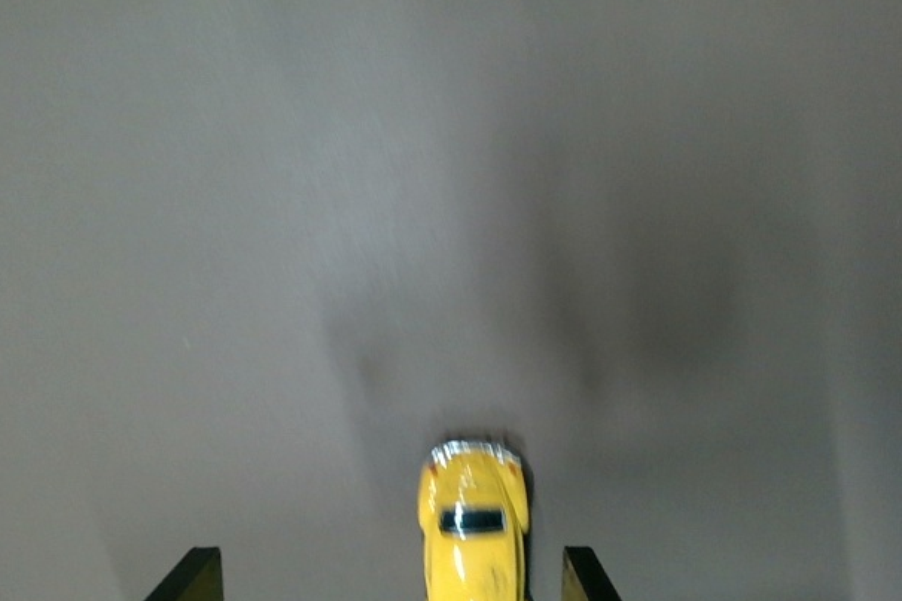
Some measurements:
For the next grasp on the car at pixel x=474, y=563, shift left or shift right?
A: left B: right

B

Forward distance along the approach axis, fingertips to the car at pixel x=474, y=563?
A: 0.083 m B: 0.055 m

B

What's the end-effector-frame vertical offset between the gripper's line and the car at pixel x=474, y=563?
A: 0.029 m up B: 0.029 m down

B

